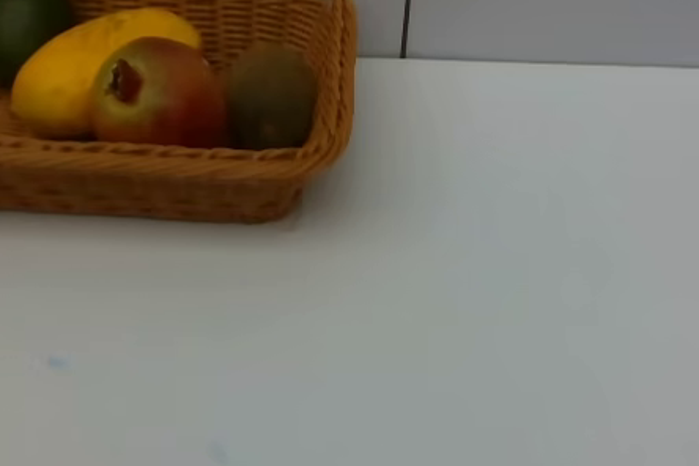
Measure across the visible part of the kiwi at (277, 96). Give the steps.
Real size: about 5.2 cm
Edge pixels: (227, 96), (315, 96)
Size in the image = 315 - 227 = 88 px
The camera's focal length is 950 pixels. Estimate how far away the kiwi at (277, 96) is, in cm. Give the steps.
Depth = focal length * real size / size in the image = 950 * 5.2 / 88 = 56.1 cm
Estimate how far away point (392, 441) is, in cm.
45.5
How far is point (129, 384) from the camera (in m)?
0.475
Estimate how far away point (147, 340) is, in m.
0.495
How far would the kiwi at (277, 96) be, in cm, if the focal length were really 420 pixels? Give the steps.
Depth = focal length * real size / size in the image = 420 * 5.2 / 88 = 24.8 cm
